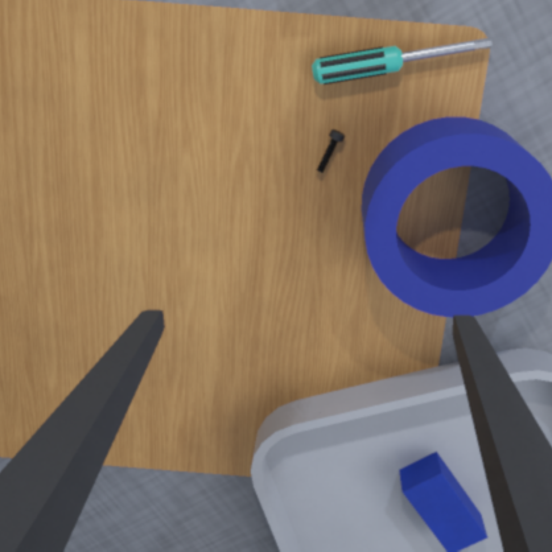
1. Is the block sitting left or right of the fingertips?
right
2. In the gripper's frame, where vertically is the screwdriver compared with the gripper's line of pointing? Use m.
0.023 metres up
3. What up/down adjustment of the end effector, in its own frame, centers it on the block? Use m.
0.282 metres down
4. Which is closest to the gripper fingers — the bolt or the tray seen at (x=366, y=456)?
the bolt
